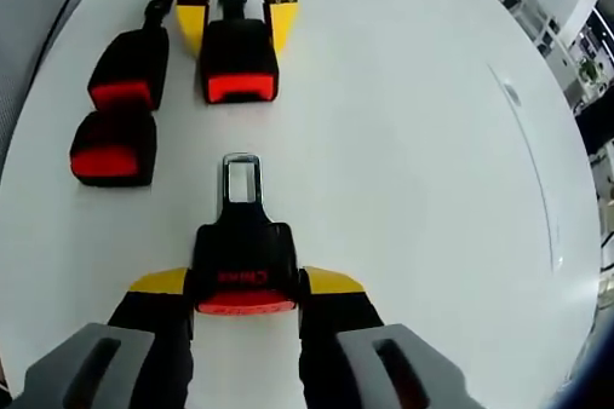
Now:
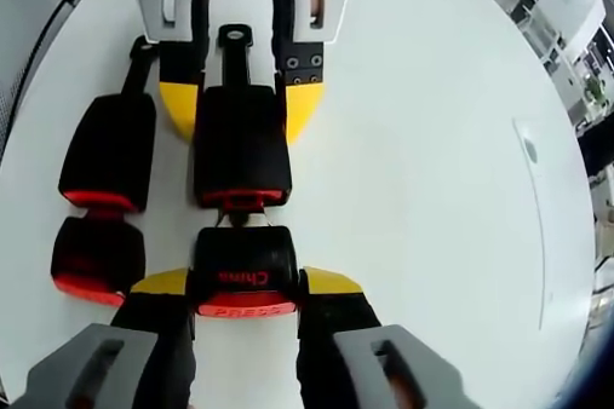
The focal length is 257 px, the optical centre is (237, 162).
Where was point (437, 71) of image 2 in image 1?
[409, 24]
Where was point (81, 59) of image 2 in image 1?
[102, 20]
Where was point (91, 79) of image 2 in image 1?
[112, 31]
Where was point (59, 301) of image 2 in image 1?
[71, 198]
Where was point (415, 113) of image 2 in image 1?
[386, 49]
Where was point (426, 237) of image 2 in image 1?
[407, 138]
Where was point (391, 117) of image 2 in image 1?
[363, 50]
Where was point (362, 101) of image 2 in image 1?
[337, 37]
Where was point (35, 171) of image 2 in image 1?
[60, 98]
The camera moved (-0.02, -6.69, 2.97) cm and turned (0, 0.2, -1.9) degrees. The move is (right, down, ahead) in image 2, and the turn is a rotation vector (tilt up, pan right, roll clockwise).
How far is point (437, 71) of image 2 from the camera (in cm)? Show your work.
In image 1: (409, 24)
Lens distortion: too large to triangulate
Depth by eye ≈ 20.7 cm
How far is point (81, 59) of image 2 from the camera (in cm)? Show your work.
In image 1: (102, 20)
Lens distortion: too large to triangulate
Depth by eye ≈ 19.4 cm
